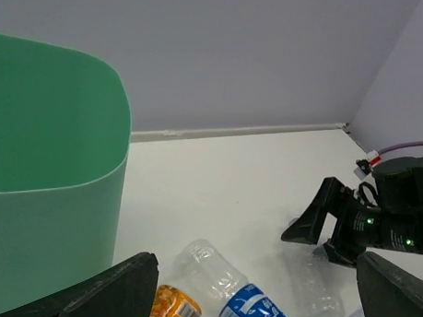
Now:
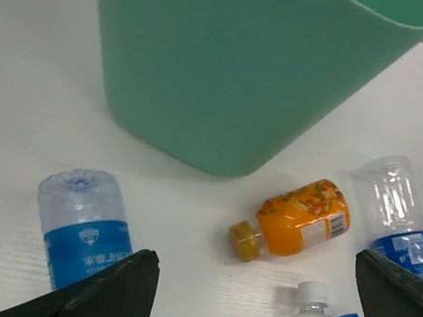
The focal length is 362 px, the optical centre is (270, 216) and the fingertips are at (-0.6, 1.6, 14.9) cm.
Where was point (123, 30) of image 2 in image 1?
out of view
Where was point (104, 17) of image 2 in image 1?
out of view
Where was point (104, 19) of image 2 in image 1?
out of view
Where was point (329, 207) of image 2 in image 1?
[171, 305]
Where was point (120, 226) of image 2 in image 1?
out of view
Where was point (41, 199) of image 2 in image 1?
out of view
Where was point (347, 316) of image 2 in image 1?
out of view
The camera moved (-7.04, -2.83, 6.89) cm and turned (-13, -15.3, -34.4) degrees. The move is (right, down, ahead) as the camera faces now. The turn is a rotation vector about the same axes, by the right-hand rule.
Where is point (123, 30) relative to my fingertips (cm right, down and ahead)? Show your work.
In image 1: out of view, so can't triangulate
Estimated depth: about 23.4 cm
Right of the camera: about -9.7 cm
Down from the camera: about -12.1 cm
Offset = (right, down, depth) - fingertips = (-9.7, -12.1, 23.4) - (-0.6, 1.6, 14.9) = (-9.1, -13.7, 8.5) cm
Would closing now pinch that exact spot? no
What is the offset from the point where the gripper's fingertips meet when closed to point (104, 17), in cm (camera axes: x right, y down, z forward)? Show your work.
In image 1: out of view, so can't triangulate
Estimated depth: about 23.8 cm
Right of the camera: about -11.1 cm
Down from the camera: about -13.3 cm
Offset = (right, down, depth) - fingertips = (-11.1, -13.3, 23.8) - (-0.6, 1.6, 14.9) = (-10.5, -14.9, 8.9) cm
Would closing now pinch that exact spot? no
